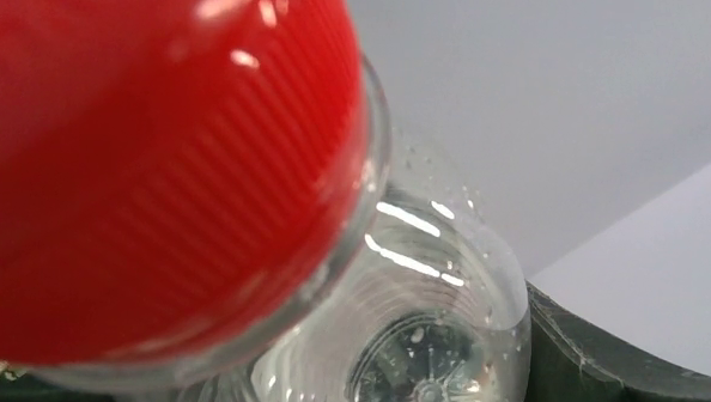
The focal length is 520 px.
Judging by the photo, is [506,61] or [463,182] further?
[463,182]

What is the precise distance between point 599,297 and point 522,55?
660mm

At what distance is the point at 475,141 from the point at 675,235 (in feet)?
1.763

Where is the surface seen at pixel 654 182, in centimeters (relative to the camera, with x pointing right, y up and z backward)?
(52.2, 3.3, -86.2)

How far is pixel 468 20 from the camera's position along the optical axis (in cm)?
44.4

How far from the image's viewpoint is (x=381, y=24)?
16.62 inches

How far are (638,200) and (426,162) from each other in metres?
0.537

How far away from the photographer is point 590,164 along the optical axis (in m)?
0.734

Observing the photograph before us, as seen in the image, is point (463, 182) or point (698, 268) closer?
point (463, 182)

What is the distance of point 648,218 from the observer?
36.47 inches

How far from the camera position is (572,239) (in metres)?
0.981

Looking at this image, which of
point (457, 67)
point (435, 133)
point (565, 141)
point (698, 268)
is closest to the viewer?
point (457, 67)

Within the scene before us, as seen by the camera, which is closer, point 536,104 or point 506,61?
point 506,61

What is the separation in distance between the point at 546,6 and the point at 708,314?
67.3 centimetres

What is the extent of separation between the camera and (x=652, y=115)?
2.198 ft

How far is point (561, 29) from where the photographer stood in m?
0.484

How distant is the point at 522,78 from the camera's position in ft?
1.730

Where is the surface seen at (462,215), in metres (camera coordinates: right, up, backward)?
(0.156, -0.022, -0.742)

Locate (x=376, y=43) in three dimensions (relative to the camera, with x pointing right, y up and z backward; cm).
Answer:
(1.9, 13.1, -43.7)

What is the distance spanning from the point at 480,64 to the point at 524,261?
0.612 m

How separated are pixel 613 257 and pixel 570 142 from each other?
1.355 feet

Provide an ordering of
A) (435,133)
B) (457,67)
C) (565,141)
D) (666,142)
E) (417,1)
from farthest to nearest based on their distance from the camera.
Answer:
1. (666,142)
2. (565,141)
3. (435,133)
4. (457,67)
5. (417,1)

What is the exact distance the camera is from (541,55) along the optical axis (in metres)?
0.506
